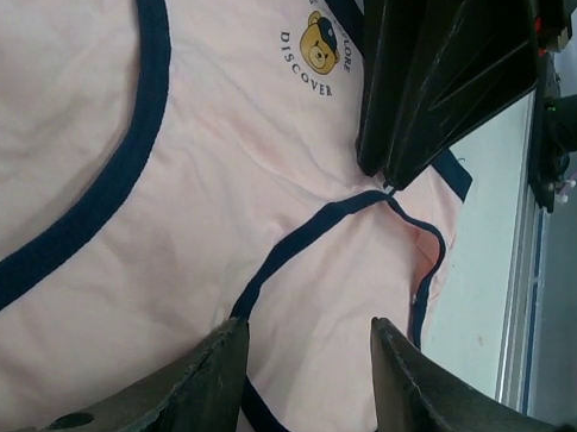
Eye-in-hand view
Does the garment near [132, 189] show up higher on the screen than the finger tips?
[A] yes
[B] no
A
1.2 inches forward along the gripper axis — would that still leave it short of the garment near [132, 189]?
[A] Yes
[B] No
B
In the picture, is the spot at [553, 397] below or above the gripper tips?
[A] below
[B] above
A
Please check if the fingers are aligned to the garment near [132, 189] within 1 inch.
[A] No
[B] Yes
A
